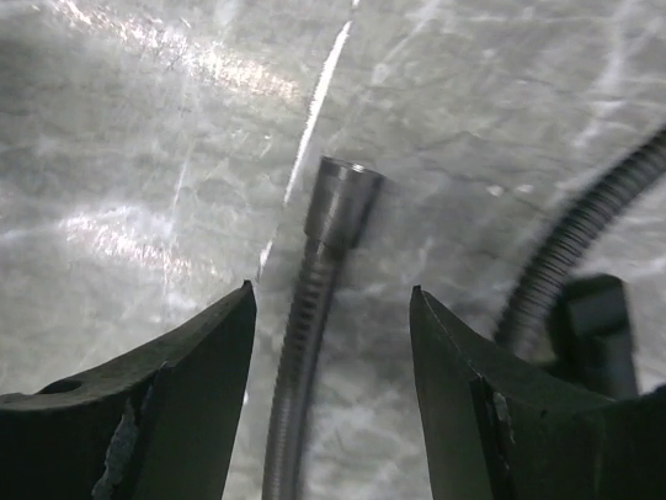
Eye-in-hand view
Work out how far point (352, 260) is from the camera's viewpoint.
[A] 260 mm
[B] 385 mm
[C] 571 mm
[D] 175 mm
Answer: D
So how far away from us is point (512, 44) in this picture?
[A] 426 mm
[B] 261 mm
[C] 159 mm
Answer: C
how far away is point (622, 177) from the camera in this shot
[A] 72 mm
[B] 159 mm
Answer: B
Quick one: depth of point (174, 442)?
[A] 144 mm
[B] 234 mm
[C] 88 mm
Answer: C
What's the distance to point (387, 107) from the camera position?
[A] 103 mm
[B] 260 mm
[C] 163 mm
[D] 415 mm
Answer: C
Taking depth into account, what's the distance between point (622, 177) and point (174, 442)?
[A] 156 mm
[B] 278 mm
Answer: A
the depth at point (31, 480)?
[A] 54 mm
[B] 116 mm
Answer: A
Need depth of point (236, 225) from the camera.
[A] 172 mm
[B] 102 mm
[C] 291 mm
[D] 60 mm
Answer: A
